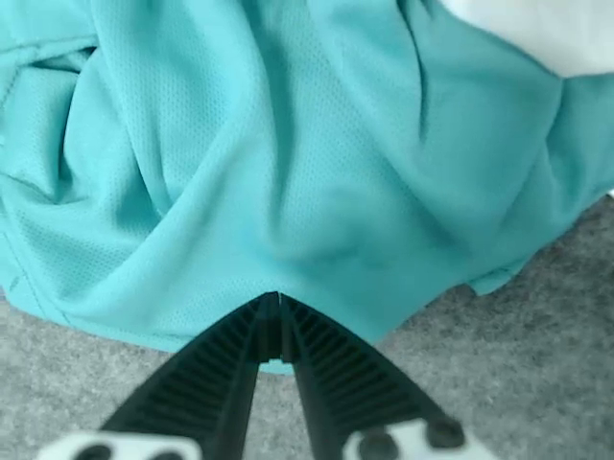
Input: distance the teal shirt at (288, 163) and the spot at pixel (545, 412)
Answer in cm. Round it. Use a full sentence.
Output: The distance separating the teal shirt at (288, 163) and the spot at pixel (545, 412) is roughly 12 centimetres.
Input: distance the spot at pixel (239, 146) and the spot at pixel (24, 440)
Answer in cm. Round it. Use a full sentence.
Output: The distance separating the spot at pixel (239, 146) and the spot at pixel (24, 440) is roughly 14 centimetres.
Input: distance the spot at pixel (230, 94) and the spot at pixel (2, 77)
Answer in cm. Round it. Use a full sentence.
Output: The distance separating the spot at pixel (230, 94) and the spot at pixel (2, 77) is roughly 8 centimetres.
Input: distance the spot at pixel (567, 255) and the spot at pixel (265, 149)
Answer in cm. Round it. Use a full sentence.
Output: The distance separating the spot at pixel (567, 255) and the spot at pixel (265, 149) is roughly 10 centimetres.
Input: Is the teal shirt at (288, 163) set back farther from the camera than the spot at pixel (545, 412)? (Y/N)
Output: N
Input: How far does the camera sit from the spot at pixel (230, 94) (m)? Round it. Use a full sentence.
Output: Relative to the camera, the spot at pixel (230, 94) sits at a depth of 0.11 metres.
